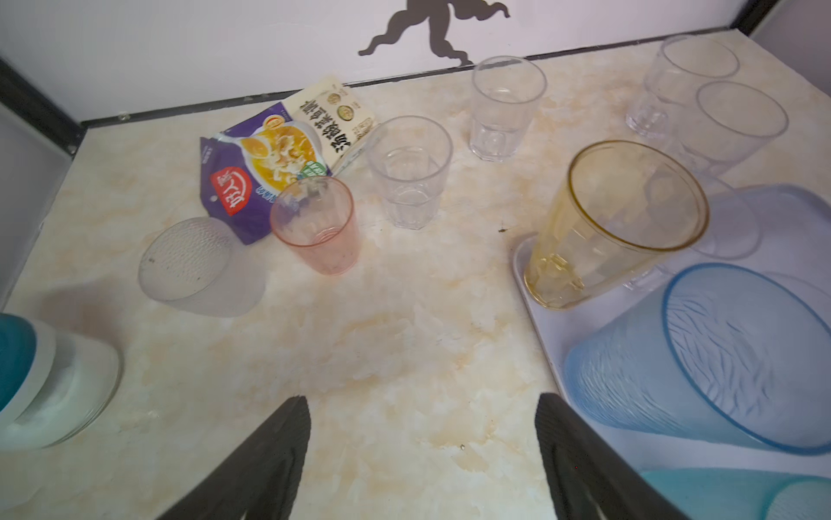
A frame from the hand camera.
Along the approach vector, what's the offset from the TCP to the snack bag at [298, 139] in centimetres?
About 33.9 cm.
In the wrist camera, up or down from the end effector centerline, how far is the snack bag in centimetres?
Up: 3.5 cm.
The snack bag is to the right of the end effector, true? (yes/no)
No.
